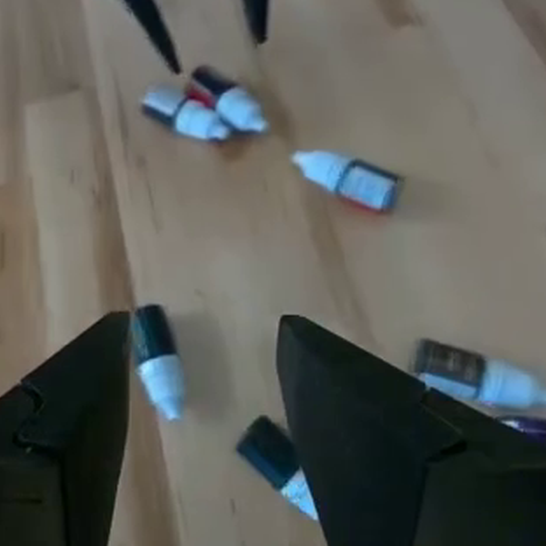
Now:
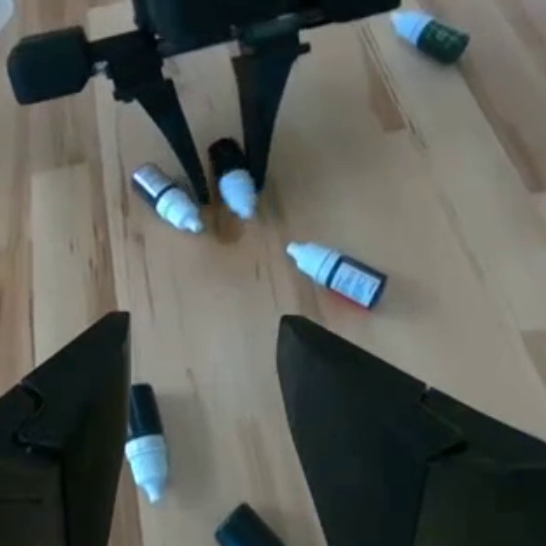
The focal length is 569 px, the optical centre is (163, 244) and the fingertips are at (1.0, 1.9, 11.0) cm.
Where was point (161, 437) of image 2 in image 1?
[175, 357]
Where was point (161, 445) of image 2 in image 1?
[176, 364]
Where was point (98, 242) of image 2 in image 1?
[99, 170]
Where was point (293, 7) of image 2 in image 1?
out of view
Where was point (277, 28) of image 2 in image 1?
out of view
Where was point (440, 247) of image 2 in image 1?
[456, 143]
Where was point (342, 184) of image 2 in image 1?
[350, 85]
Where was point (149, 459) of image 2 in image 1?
[164, 379]
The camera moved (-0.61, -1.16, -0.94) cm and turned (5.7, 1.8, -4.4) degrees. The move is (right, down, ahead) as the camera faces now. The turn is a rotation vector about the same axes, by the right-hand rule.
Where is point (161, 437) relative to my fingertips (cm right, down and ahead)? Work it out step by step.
Same point in image 1: (175, 357)
Lens distortion: small
Corrected for the turn = (175, 357) rotated by (-5.7, -1.8, 4.4) degrees = (146, 417)
Parallax in y = 417 - 437 = -20 px
Pixels from centre = 417 - 244 = 173 px
Depth = (focal length * move down - pixels from centre * move ahead) / parallax = (569 * (-1.16) - 173 * (-0.94)) / (-20) = (-660.04 - (-162.62)) / (-20) = -497.42 / (-20) = 24.9 cm
Right of the camera = (x - centre x) * depth / focal length = (161 - 163) * 24.9 / 569 = -0.1 cm
Down from the camera = (y - centre y) * depth / focal length = (437 - 244) * 24.9 / 569 = 8.4 cm
Offset = (right, down, depth) - fingertips = (-0.1, 8.4, 24.9) - (1.0, 1.9, 11.0) = (-1.1, 6.5, 13.9) cm
Between the fingers? no
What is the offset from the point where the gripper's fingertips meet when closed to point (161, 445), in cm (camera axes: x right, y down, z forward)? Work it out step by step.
Same point in image 1: (176, 364)
Lens distortion: small
Corrected for the turn = (176, 364) rotated by (-5.7, -1.8, 4.4) degrees = (147, 425)
Parallax in y = 425 - 445 = -20 px
Pixels from centre = 425 - 244 = 181 px
Depth = (focal length * move down - pixels from centre * move ahead) / parallax = (569 * (-1.16) - 181 * (-0.94)) / (-20) = (-660.04 - (-170.14)) / (-20) = -489.9 / (-20) = 24.5 cm
Right of the camera = (x - centre x) * depth / focal length = (161 - 163) * 24.5 / 569 = -0.1 cm
Down from the camera = (y - centre y) * depth / focal length = (445 - 244) * 24.5 / 569 = 8.7 cm
Offset = (right, down, depth) - fingertips = (-0.1, 8.7, 24.5) - (1.0, 1.9, 11.0) = (-1.1, 6.8, 13.5) cm
Between the fingers? no
